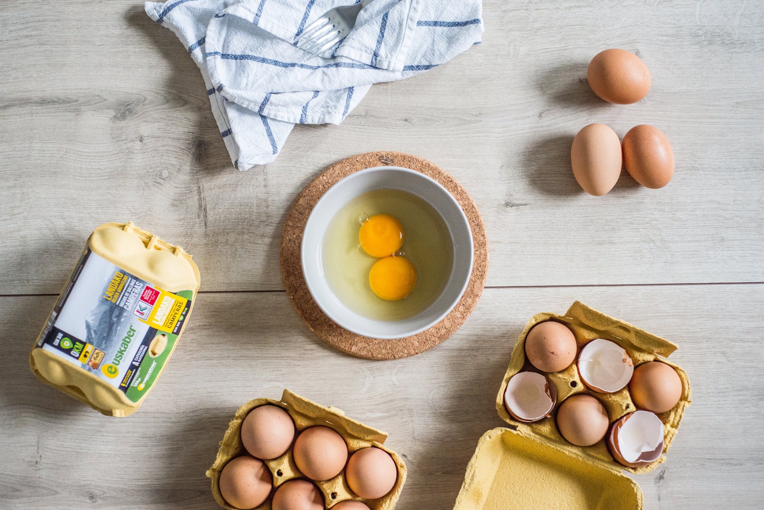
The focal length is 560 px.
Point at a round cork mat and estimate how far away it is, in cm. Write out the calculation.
Position in the image: (322, 318)
Opposite edges: (305, 188), (450, 335)
Apparent span = √((450 − 305)² + (335 − 188)²) = 206 px
Physical span ≈ 17.9 cm
Distance from the camera = focal length × physical span / apparent span = 560 × 17.9 / 206 = 48.7 cm
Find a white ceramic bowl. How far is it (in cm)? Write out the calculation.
Position in the image: (395, 183)
Opposite edges: (320, 307), (450, 194)
Apparent span = √((450 − 320)² + (307 − 194)²) = 172 px
Physical span ≈ 13.5 cm
Distance from the camera = focal length × physical span / apparent span = 560 × 13.5 / 172 = 44.0 cm
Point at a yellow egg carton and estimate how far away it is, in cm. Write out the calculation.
Position in the image: (116, 319)
Opposite edges: (76, 398), (157, 238)
Apparent span = √((157 − 76)² + (398 − 238)²) = 179 px
Physical span ≈ 13.9 cm
Distance from the camera = focal length × physical span / apparent span = 560 × 13.9 / 179 = 43.5 cm
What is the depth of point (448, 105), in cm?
50.3
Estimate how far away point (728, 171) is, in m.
0.512
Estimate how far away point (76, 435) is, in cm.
49.1
